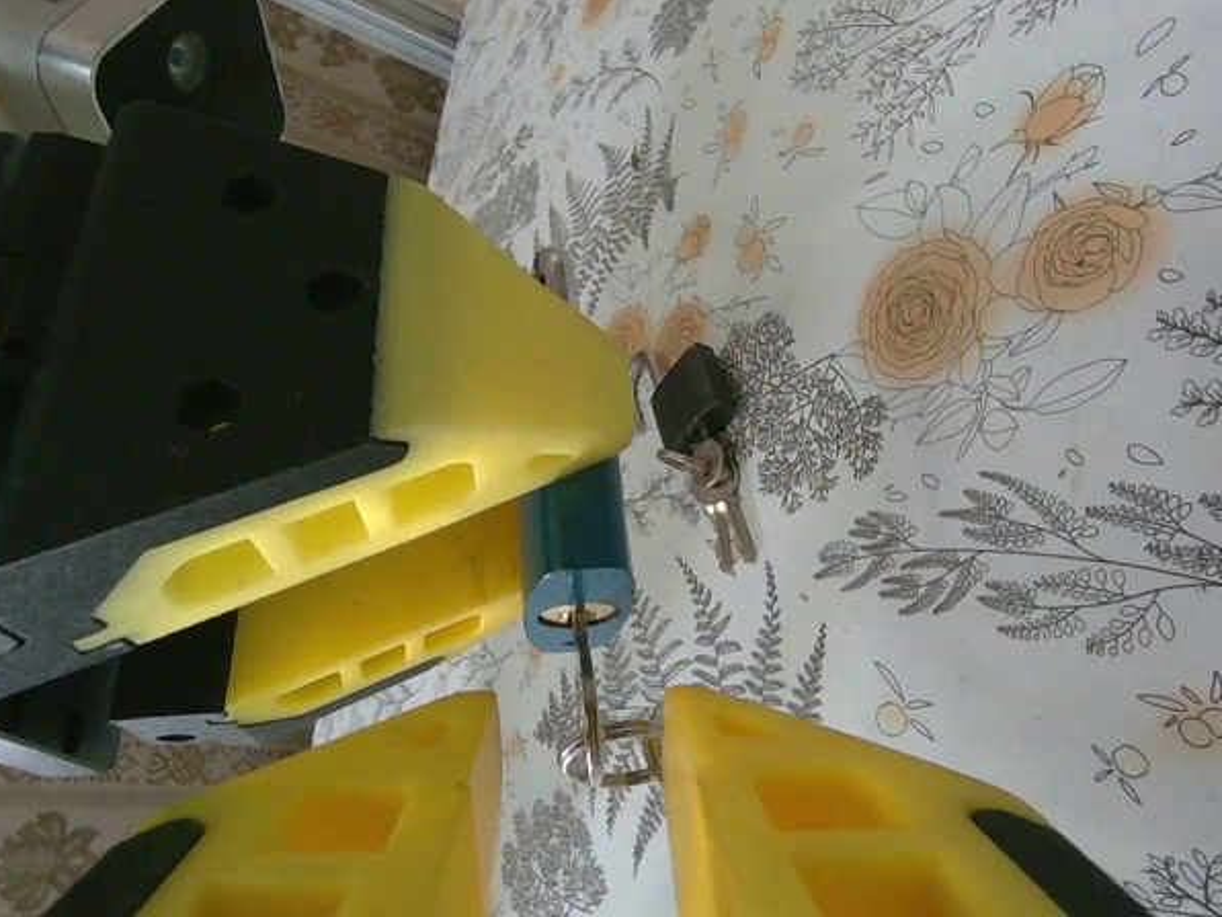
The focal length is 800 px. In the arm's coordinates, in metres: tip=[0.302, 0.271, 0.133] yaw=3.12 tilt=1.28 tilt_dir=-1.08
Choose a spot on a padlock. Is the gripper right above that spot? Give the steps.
Padlock: at (573, 517)
Where the gripper would land: (582, 729)
Offset right in the picture ~ 0.008 m
Offset up in the picture ~ 0.023 m
Picture right, in the arm's axes = (cos(yaw), sin(yaw)) = (cos(3.12), sin(3.12)) = (-1.000, 0.022)
Picture up, in the arm's axes = (-sin(yaw), cos(yaw)) = (-0.022, -1.000)
Move = offset right * picture right + offset up * picture up = 0.008 * (-1.000, 0.022) + 0.023 * (-0.022, -1.000) = (-0.009, -0.023) m
New position = tip + move = (0.302, 0.271) + (-0.009, -0.023) = (0.293, 0.248) m
Length of the move = sqrt((-0.009)**2 + (-0.023)**2) = 0.025 m
Lined up (within 0.02 m)? 0.025 >= 0.02, so no
